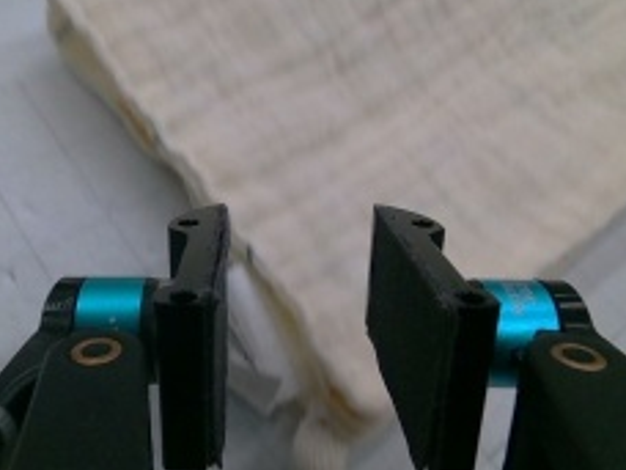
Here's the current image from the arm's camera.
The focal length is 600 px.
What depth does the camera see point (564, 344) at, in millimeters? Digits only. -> 76
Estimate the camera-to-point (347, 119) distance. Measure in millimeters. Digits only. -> 173
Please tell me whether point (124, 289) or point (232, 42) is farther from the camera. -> point (232, 42)
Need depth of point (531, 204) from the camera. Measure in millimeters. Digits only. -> 176
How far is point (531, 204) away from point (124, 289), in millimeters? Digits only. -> 131
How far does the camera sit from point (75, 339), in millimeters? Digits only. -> 69
